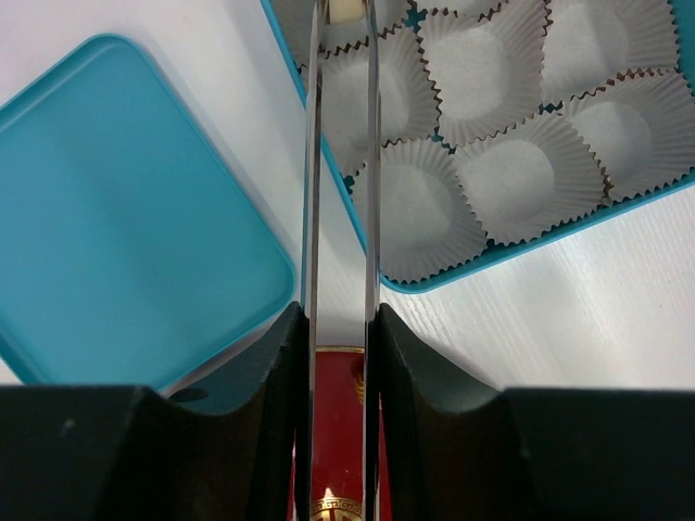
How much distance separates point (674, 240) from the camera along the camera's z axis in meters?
0.26

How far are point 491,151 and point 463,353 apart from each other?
0.413 feet

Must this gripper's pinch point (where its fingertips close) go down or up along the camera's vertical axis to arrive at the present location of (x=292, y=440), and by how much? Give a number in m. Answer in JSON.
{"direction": "down", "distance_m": 0.026}

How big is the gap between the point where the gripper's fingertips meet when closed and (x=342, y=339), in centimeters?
12.6

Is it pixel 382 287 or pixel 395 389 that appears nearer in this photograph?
pixel 395 389

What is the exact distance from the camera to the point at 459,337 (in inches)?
10.67

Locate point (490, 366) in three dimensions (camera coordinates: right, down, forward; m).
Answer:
(0.091, 0.067, 0.274)

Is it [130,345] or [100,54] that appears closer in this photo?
[100,54]

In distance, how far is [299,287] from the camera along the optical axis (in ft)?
0.87

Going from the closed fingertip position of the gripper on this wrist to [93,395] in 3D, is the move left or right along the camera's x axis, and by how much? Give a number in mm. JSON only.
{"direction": "left", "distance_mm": 17}

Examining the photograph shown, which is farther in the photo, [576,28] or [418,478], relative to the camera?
[576,28]

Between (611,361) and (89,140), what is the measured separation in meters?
0.35

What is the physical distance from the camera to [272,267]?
0.26m

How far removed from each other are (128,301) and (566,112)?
283 mm

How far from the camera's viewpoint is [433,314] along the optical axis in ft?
0.88

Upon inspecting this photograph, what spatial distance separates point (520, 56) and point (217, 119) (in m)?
0.17

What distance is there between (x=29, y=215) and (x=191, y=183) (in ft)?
0.34

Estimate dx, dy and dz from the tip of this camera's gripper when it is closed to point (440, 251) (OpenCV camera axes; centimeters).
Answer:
(5.7, -2.5, 9.9)

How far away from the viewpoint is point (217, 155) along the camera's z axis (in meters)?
0.25

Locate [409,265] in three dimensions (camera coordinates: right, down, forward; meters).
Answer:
(0.036, 0.001, 0.250)

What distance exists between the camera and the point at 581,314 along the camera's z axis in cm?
26.8

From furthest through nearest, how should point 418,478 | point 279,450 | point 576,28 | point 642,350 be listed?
point 642,350 → point 576,28 → point 279,450 → point 418,478

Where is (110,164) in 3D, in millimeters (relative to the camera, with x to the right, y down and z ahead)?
(-144, -60, 255)

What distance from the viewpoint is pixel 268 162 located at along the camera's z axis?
25.4cm

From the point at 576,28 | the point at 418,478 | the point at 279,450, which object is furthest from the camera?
the point at 576,28

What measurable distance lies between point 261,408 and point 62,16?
283mm

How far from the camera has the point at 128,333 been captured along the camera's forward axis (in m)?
0.27
